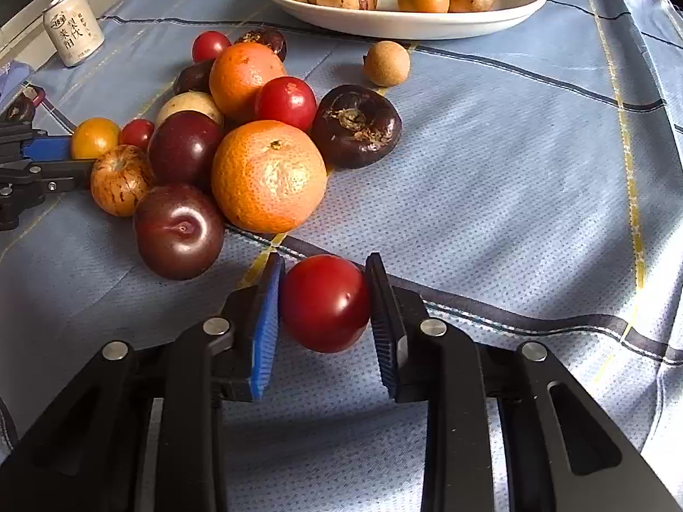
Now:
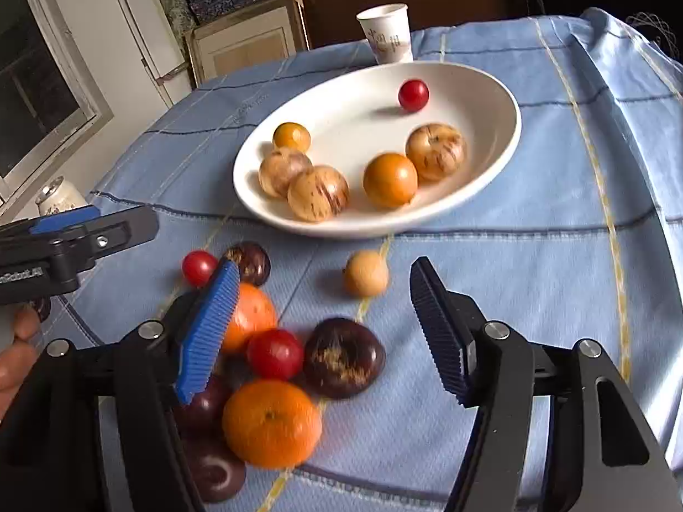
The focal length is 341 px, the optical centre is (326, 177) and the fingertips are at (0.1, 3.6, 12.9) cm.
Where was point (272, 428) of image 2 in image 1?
[276, 158]
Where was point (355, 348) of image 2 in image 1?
[373, 111]
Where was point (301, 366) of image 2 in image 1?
[312, 121]
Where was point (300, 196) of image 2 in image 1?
out of view
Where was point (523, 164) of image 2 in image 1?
[542, 33]
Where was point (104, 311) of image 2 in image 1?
[91, 106]
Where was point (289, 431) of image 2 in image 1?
[294, 167]
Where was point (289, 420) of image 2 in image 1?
[296, 154]
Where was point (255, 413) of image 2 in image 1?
[260, 139]
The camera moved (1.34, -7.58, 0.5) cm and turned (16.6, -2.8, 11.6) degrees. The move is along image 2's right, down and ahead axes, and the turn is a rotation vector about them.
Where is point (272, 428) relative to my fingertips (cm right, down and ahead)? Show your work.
In image 1: (276, 158)
Lens distortion: too large to triangulate
Depth by eye ≈ 11.6 cm
Right of the camera ≈ -2.3 cm
Down from the camera ≈ 10.8 cm
Offset = (right, down, depth) − fingertips = (-2.3, 10.8, 11.6) − (0.1, 3.6, 12.9) = (-2.4, 7.2, -1.3) cm
Between the fingers? no
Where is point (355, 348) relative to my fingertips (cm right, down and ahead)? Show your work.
In image 1: (373, 111)
Lens distortion: too large to triangulate
Depth by eye ≈ 15.5 cm
Right of the camera ≈ 1.5 cm
Down from the camera ≈ 8.6 cm
Offset = (right, down, depth) − fingertips = (1.5, 8.6, 15.5) − (0.1, 3.6, 12.9) = (1.4, 5.0, 2.6) cm
Between the fingers? no
